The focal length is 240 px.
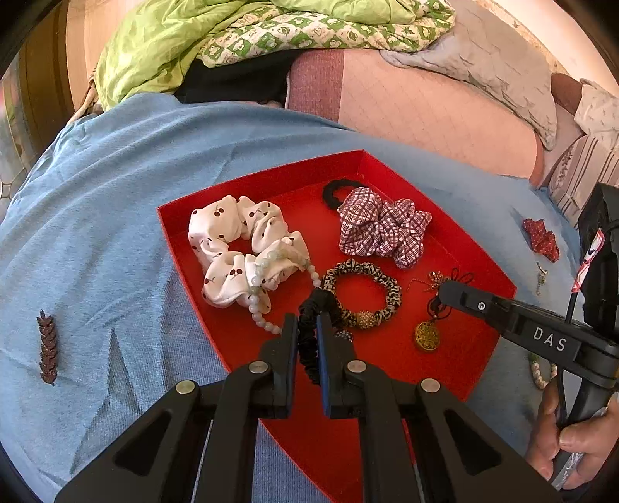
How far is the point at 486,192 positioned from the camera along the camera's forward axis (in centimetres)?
35.0

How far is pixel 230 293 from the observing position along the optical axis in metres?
0.130

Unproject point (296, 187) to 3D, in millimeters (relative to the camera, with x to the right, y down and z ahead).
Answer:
(-12, -75, 241)

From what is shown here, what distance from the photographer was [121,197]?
0.641 ft

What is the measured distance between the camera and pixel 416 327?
0.161 metres

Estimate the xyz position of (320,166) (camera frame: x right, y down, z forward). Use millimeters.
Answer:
(14, -100, 243)

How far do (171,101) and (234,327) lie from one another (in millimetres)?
441

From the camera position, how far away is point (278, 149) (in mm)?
302

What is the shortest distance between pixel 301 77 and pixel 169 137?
0.956 ft

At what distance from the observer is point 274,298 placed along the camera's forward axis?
0.541ft

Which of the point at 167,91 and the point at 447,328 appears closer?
the point at 447,328

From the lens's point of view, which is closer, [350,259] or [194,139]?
[350,259]

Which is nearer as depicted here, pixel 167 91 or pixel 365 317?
pixel 365 317

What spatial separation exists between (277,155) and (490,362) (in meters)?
0.339

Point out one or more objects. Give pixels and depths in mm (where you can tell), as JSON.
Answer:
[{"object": "blue bedspread", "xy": [96, 216]}, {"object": "white cherry-print scrunchie", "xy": [236, 247]}, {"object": "red tray", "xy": [267, 176], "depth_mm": 209}, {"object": "plaid scrunchie", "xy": [381, 228], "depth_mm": 182}, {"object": "black ruffled hair tie", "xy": [307, 336]}]

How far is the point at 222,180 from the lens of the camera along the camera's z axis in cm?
24.4

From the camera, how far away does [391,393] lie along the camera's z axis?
0.065m

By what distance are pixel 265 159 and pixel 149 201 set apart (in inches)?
5.94
